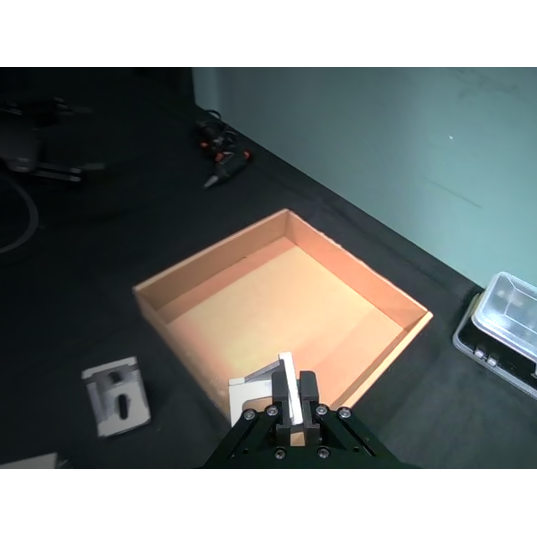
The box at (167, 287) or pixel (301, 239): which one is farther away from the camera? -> pixel (301, 239)
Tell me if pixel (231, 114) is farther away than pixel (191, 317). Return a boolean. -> True
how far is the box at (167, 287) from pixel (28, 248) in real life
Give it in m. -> 0.180
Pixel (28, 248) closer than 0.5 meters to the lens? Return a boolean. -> True
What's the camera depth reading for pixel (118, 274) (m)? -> 0.357
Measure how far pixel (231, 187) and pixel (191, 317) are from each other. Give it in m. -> 0.232
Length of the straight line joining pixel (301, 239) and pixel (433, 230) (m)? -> 0.439
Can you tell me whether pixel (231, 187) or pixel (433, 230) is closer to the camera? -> pixel (231, 187)
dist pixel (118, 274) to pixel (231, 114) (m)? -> 0.850
